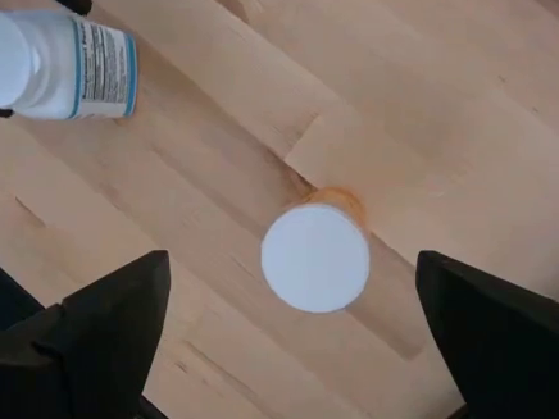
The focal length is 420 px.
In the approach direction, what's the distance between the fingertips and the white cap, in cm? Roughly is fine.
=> 5
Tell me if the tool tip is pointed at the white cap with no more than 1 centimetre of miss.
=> no
